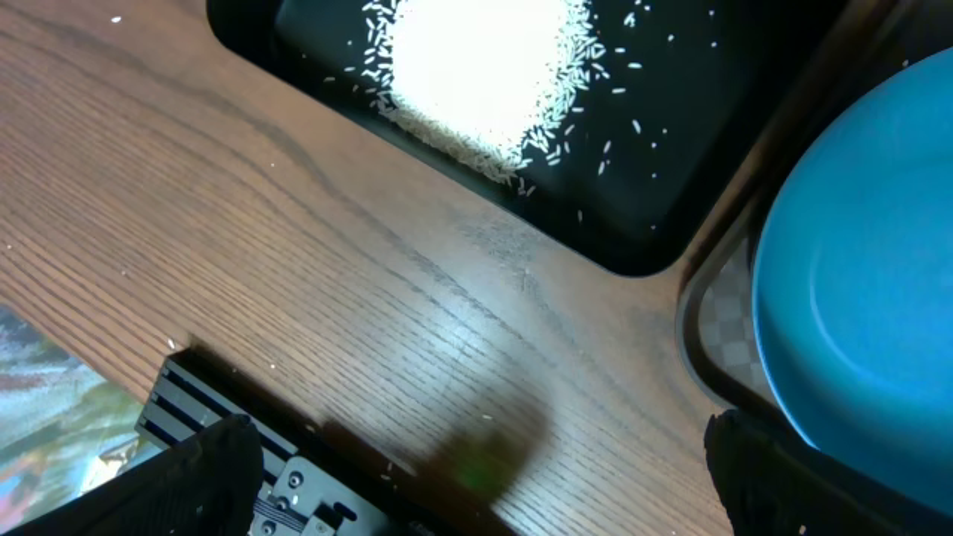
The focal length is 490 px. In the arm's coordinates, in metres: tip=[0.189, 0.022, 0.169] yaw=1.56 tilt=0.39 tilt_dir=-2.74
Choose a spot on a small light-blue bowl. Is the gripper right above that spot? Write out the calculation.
Small light-blue bowl: at (852, 307)
Where the gripper would land: (531, 298)
Error right in the picture ≈ 0.161 m
Error up in the picture ≈ 0.003 m
Picture right, in the arm's axes = (cos(yaw), sin(yaw)) = (cos(1.56), sin(1.56)) = (0.011, 1.000)
Picture up, in the arm's axes = (-sin(yaw), cos(yaw)) = (-1.000, 0.011)
Move = error right × picture right + error up × picture up = 0.161 × (0.011, 1.000) + 0.003 × (-1.000, 0.011) = (-0.001, 0.161) m
New position = tip + move = (0.189, 0.022) + (-0.001, 0.161) = (0.188, 0.183) m
Distance to move = √((-0.001)² + 0.161²) = 0.161 m
Lined up (within 0.02 m)? 0.161 ≥ 0.02, so no
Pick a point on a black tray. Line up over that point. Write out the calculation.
Black tray: at (706, 90)
Where the gripper would land: (531, 298)
Error right in the picture ≈ 0.087 m
Error up in the picture ≈ 0.110 m
Picture right, in the arm's axes = (cos(yaw), sin(yaw)) = (cos(1.56), sin(1.56)) = (0.011, 1.000)
Picture up, in the arm's axes = (-sin(yaw), cos(yaw)) = (-1.000, 0.011)
Move = error right × picture right + error up × picture up = 0.087 × (0.011, 1.000) + 0.110 × (-1.000, 0.011) = (-0.109, 0.088) m
New position = tip + move = (0.189, 0.022) + (-0.109, 0.088) = (0.080, 0.110) m
Distance to move = √((-0.109)² + 0.088²) = 0.140 m
Lined up to begin with (within 0.02 m)? 0.140 ≥ 0.02, so no
